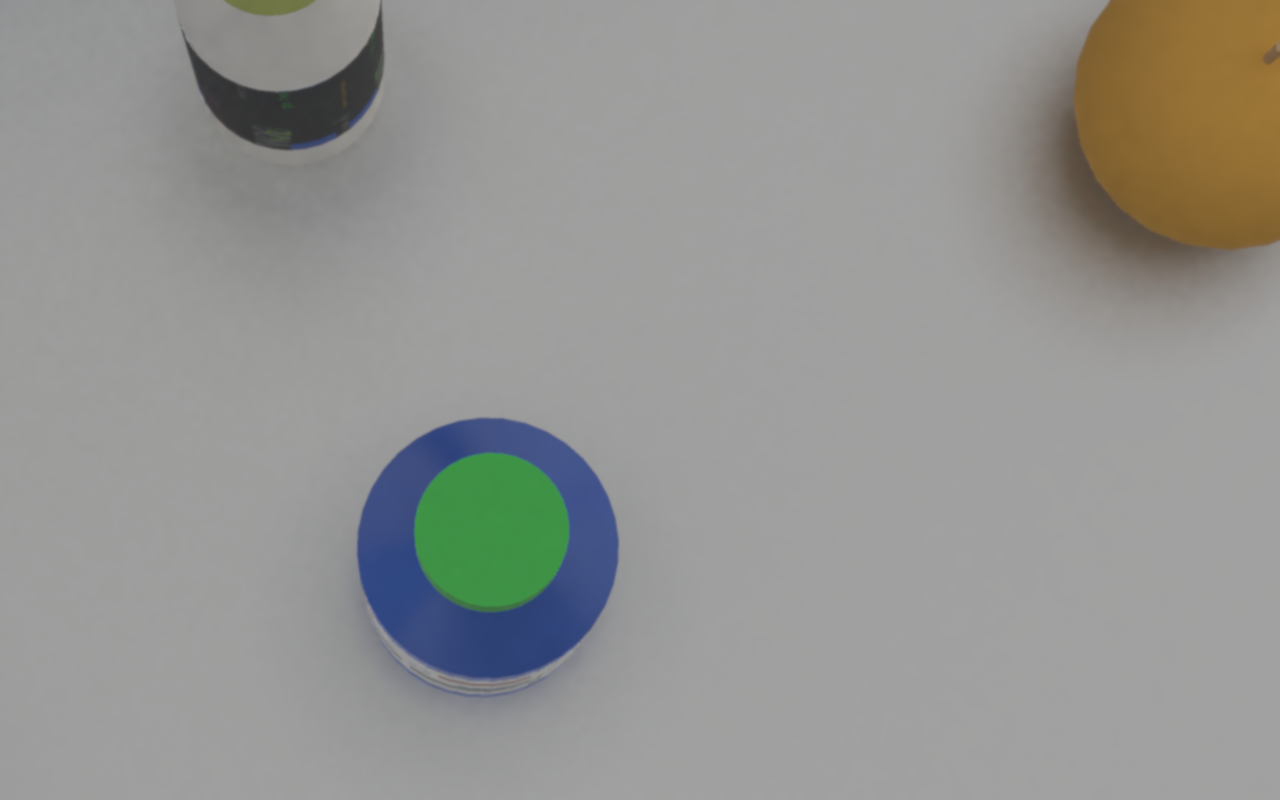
The distance from the bottle at pixel column 486, row 555 to the spot at column 386, row 487 is 39 mm.
The distance from the spot at column 62, row 237 to the spot at column 469, row 696 is 142 mm.
The distance from the spot at column 1176, row 1 to the spot at column 131, row 115 is 242 mm.
The distance from the spot at column 1169, row 87 to the spot at column 1177, row 22 is 15 mm.
From the viewpoint of this photo, the spot at column 469, row 696 is 674 mm away.
